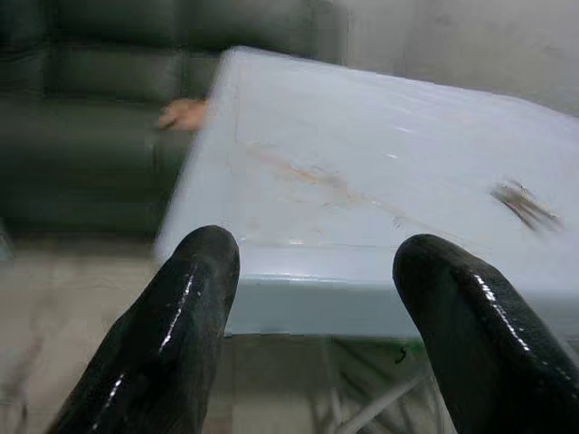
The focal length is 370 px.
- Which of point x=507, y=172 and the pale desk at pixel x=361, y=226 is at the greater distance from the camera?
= point x=507, y=172
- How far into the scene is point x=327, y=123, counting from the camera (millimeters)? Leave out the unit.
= 446
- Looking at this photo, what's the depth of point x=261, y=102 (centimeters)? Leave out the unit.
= 48.1
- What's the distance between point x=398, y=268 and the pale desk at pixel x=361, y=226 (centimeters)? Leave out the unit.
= 14.6
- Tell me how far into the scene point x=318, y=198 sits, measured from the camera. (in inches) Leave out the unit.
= 10.8
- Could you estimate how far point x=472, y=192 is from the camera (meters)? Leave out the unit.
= 0.326
